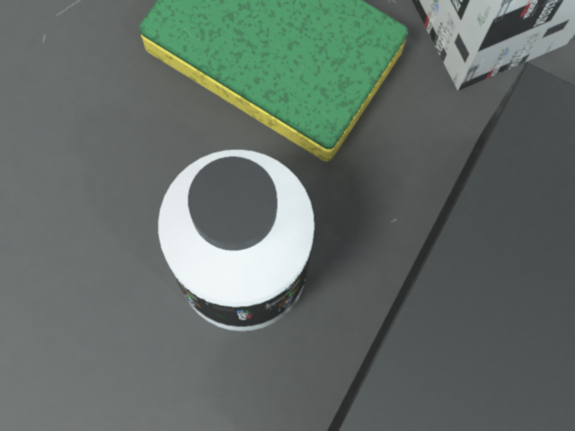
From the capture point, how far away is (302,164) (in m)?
0.503

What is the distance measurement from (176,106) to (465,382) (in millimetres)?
200

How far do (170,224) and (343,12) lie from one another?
0.491 feet

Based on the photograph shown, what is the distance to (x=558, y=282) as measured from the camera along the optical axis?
15.47 inches

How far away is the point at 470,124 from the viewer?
0.508 meters

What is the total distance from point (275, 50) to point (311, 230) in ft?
0.379

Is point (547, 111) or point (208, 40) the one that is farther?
point (208, 40)

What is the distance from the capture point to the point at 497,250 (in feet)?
1.297

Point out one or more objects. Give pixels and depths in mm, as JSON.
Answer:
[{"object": "bottle", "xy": [237, 238], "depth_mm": 364}]

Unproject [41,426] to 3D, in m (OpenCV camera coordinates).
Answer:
(-0.106, 0.091, 0.475)

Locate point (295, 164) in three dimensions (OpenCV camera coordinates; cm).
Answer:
(0.3, -2.3, 50.3)

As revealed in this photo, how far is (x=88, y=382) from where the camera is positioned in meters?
0.480

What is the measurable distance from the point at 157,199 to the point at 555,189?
184mm

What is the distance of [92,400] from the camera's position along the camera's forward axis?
0.478 meters

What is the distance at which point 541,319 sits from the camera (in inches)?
15.36

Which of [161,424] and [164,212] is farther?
[161,424]

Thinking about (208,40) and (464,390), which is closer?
(464,390)

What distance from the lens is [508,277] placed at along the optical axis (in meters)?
0.393
